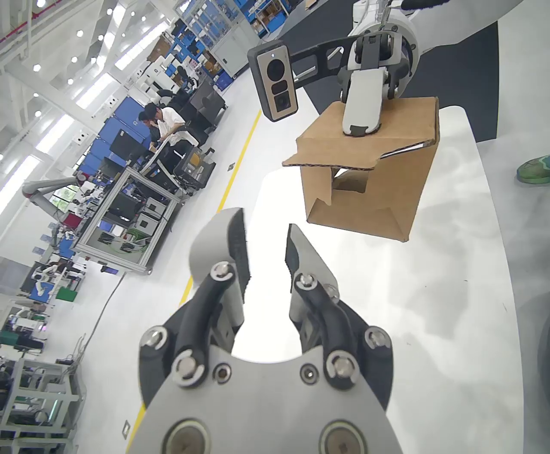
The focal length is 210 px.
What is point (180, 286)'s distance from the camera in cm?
205.7

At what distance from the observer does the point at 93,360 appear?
2598mm

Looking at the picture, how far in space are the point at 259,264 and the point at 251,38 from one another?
18.389 ft

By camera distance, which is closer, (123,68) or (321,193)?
(321,193)

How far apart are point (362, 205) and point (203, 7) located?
6085 millimetres

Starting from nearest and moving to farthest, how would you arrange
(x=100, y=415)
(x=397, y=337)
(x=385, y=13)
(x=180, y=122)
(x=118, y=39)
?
(x=385, y=13)
(x=397, y=337)
(x=100, y=415)
(x=180, y=122)
(x=118, y=39)

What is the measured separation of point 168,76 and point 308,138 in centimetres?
478.8

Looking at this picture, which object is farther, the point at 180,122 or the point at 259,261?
the point at 180,122

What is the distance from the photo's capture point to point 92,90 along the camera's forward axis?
16.013 ft

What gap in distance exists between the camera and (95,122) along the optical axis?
471.1 cm

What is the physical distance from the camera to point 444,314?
0.290m

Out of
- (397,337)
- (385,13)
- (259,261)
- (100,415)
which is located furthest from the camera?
(100,415)

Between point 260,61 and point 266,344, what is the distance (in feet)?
1.641

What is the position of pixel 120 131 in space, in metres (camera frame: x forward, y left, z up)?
(2.405, 1.793, 1.182)

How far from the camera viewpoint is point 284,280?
51.0 centimetres

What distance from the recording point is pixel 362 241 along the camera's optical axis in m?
0.428

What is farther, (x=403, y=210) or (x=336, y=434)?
(x=403, y=210)

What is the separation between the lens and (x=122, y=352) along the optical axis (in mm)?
2184

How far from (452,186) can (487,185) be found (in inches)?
2.00

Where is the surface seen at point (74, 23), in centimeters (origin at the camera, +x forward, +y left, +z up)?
(376.5, 416.1, 441.9)

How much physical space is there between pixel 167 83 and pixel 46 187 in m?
2.602

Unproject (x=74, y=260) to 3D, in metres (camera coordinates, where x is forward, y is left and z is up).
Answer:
(4.858, 4.825, -0.787)

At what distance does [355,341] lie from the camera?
0.223ft
